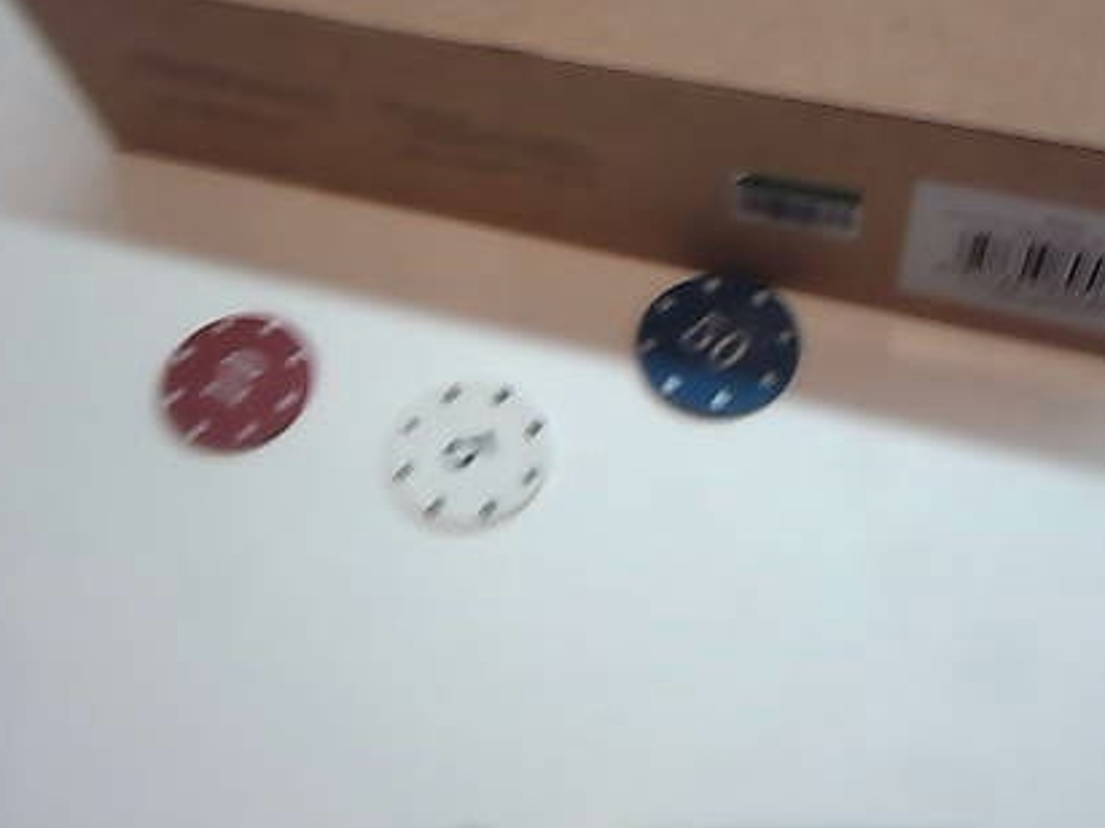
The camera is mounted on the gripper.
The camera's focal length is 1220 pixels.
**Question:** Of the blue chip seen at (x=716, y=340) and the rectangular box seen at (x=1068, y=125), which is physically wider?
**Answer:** The rectangular box

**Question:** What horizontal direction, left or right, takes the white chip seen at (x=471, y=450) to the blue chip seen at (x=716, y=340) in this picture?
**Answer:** Right

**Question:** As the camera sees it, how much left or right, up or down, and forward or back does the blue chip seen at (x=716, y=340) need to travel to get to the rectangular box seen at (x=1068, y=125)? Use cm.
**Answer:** Right 5.7 cm, up 3.7 cm, back 6.4 cm

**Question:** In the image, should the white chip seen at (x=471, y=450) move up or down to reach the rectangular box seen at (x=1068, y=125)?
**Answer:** Up

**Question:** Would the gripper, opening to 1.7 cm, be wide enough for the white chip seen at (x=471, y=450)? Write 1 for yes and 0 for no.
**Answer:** 0

